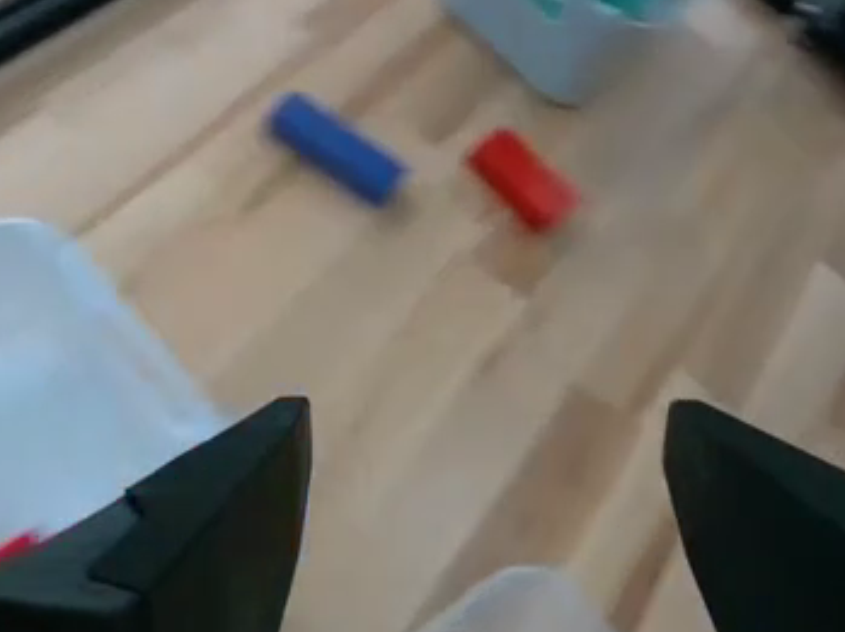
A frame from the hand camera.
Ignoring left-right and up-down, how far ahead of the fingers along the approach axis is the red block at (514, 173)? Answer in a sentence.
Projected onto the approach axis, the distance from the fingertips to the red block at (514, 173) comes to 34.2 cm.
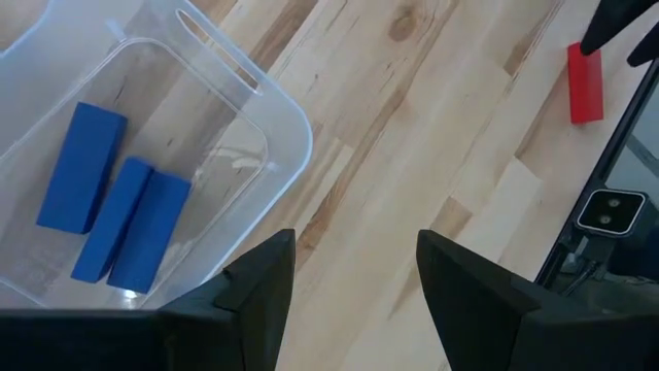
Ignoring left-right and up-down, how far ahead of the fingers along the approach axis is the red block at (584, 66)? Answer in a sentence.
Projected onto the approach axis, the distance from the fingertips to the red block at (584, 66) comes to 24.7 cm.
